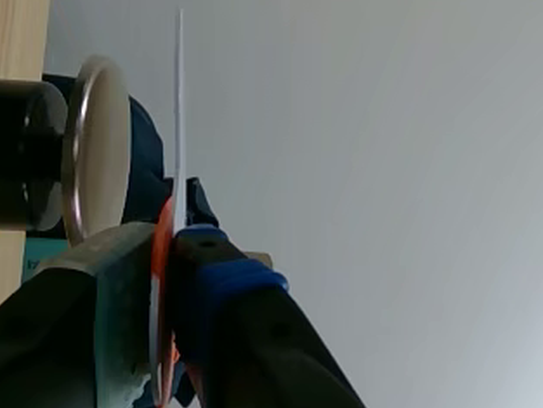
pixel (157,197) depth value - 25 inches
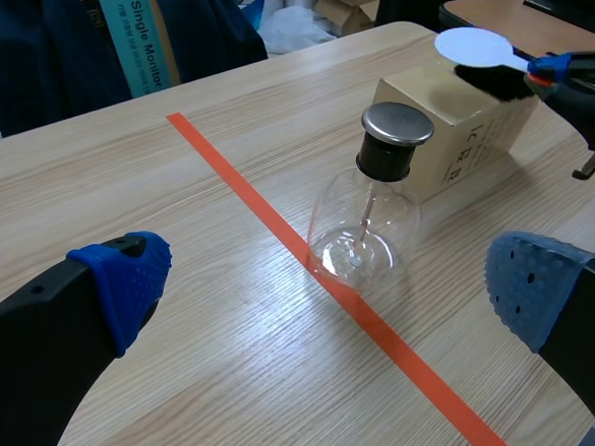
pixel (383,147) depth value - 11 inches
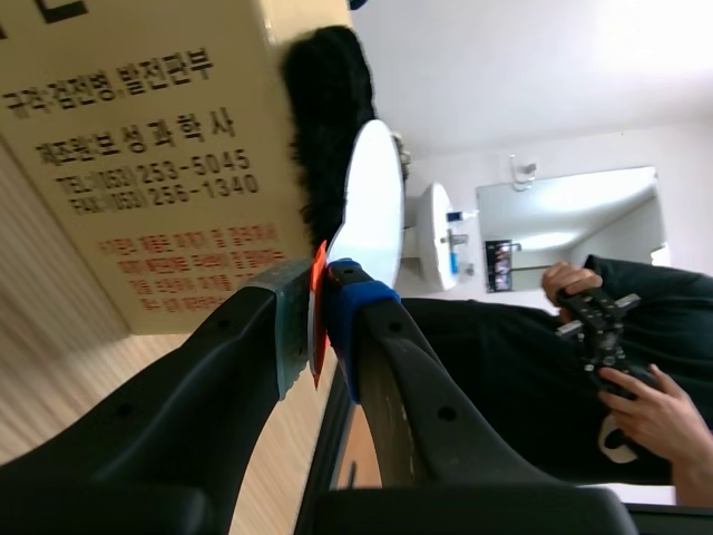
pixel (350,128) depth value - 5 inches
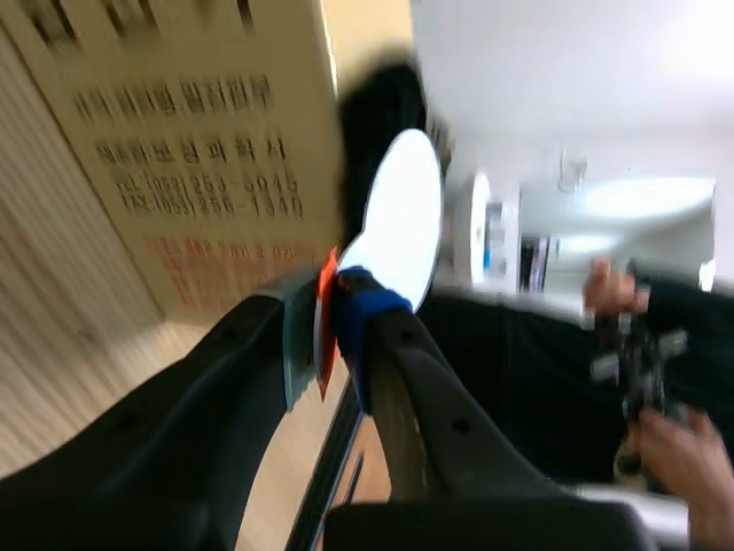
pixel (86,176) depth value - 6 inches
